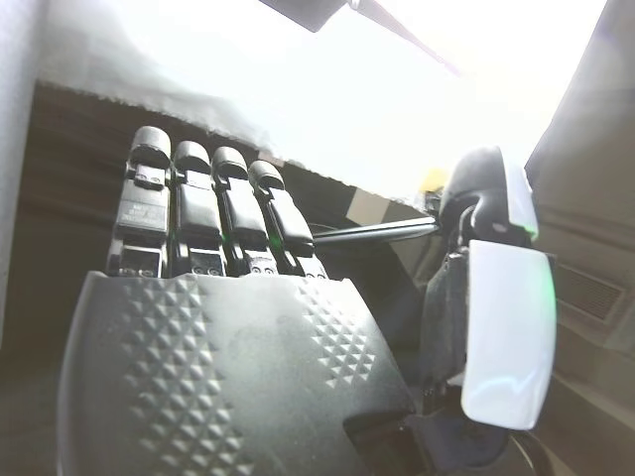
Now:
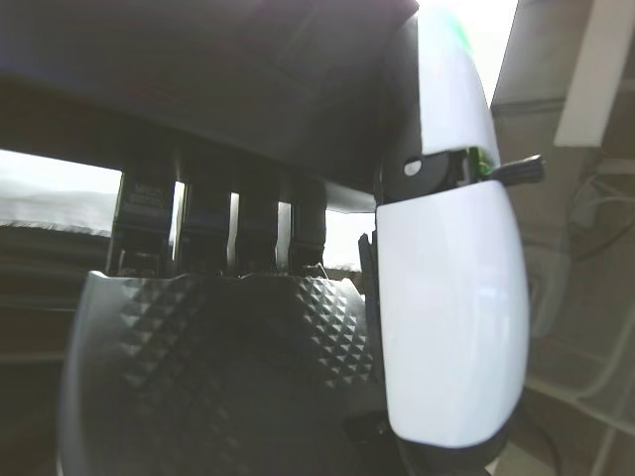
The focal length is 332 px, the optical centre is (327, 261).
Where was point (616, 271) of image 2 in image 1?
out of view
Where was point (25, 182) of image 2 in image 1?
[175, 83]
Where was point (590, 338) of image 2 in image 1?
out of view
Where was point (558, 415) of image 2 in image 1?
[611, 435]
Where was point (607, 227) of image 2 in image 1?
out of view
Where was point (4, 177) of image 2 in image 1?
[164, 76]
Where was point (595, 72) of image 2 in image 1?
out of view
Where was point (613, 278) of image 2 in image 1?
out of view
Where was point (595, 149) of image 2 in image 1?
out of view
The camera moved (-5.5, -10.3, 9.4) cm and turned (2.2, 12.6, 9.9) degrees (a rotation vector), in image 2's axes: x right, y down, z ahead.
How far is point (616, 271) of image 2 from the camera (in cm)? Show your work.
In image 1: out of view, so can't triangulate
Depth ≈ 167.0 cm
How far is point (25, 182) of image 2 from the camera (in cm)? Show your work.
In image 1: (175, 83)
Lens distortion: too large to triangulate
Depth ≈ 29.0 cm
